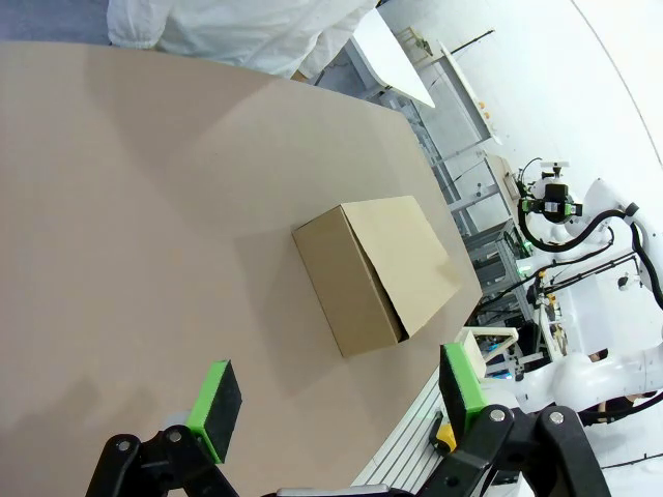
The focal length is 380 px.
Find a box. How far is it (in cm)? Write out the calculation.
Location: (383, 274)
Opposite edges: (353, 202), (409, 337)
Size in the image = √((409 - 353)² + (337 - 202)²) = 146 px
Real size ≈ 18.0 cm
Depth = focal length × real size / size in the image = 380 × 18.0 / 146 = 46.8 cm
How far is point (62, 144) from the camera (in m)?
0.272
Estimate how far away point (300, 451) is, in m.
0.369
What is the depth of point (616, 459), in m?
2.040
